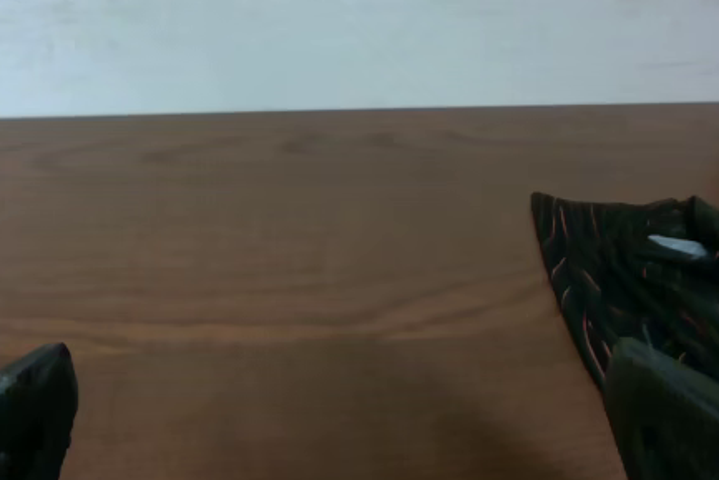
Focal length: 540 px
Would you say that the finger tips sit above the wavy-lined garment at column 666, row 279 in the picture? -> No
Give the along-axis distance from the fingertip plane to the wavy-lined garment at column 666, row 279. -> 8.9 inches
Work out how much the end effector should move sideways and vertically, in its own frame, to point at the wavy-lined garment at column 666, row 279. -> Right by 8.5 inches and down by 5.1 inches
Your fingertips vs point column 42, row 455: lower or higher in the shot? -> Higher
